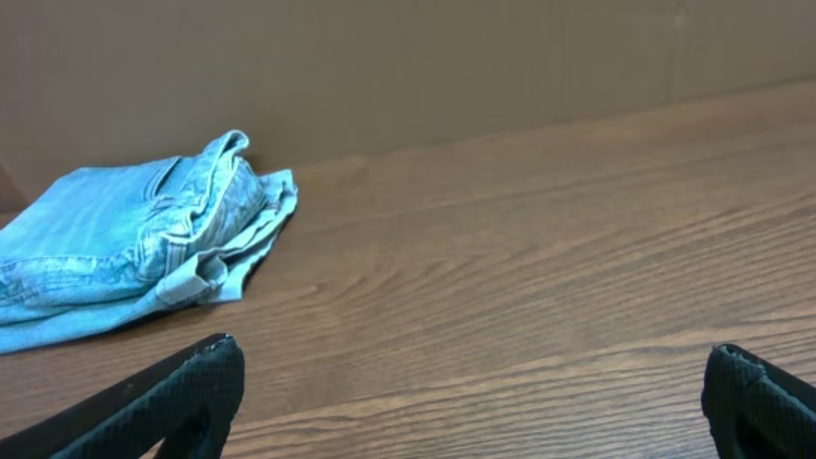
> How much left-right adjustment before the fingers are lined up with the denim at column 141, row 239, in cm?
left by 28.8
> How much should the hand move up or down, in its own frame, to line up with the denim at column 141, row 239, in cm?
down by 14.7
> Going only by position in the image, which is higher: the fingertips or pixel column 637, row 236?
pixel column 637, row 236
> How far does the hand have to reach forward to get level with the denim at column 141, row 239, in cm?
28.0
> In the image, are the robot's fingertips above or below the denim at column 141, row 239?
below
